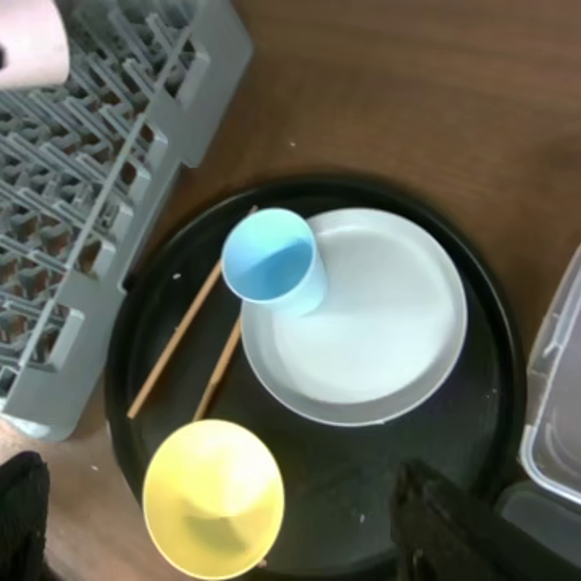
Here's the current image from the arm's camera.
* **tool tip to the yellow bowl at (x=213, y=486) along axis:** 11 inches
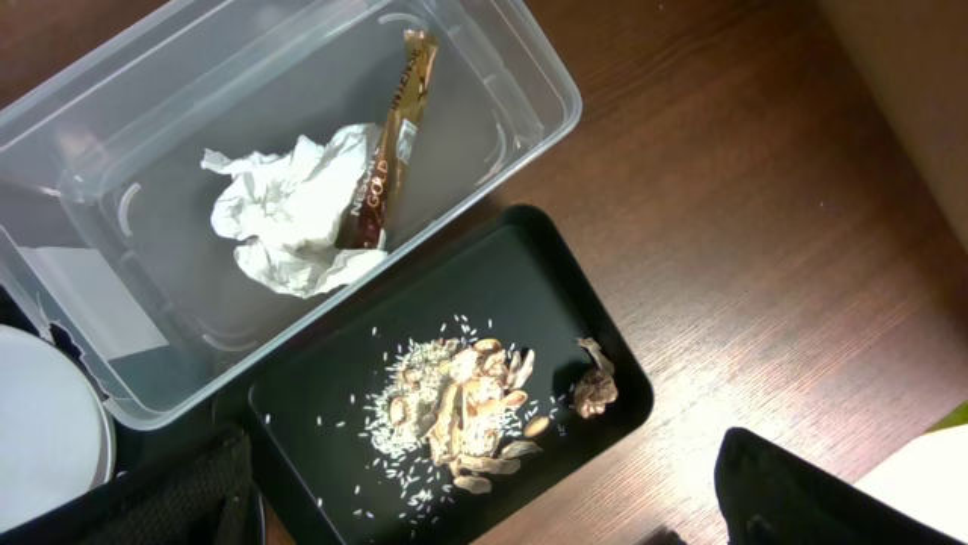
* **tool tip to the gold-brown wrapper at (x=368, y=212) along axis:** 10 inches
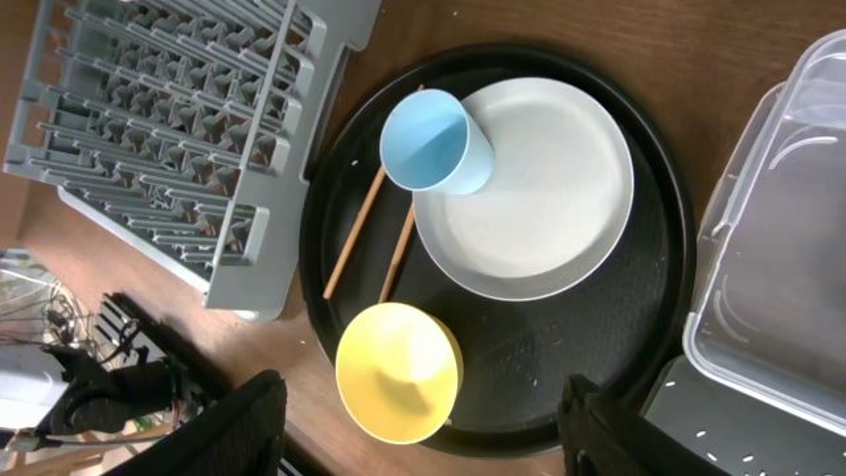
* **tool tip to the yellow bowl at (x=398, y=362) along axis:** 10 inches
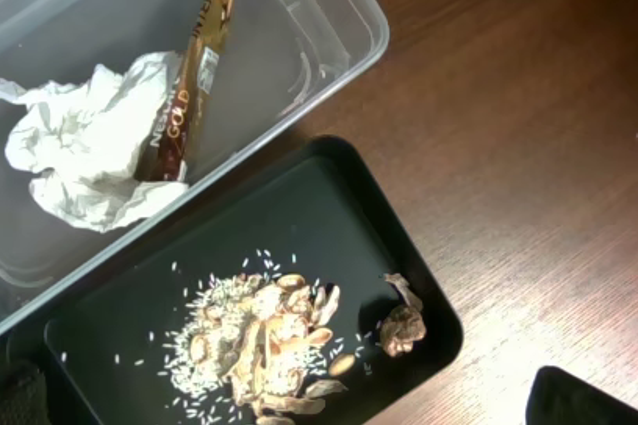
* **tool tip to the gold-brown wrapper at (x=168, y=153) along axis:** 10 inches
